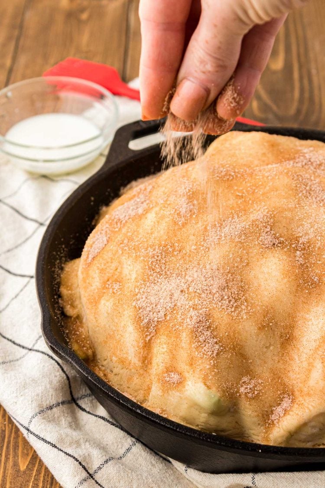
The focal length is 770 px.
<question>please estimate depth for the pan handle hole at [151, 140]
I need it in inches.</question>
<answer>approximately 24.4 inches</answer>
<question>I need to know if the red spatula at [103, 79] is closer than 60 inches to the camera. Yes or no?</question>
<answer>yes</answer>
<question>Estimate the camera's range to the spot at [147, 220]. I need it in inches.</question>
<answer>approximately 18.1 inches</answer>
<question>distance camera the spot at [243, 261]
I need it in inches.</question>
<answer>approximately 16.7 inches</answer>
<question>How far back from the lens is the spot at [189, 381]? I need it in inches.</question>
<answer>approximately 16.1 inches</answer>
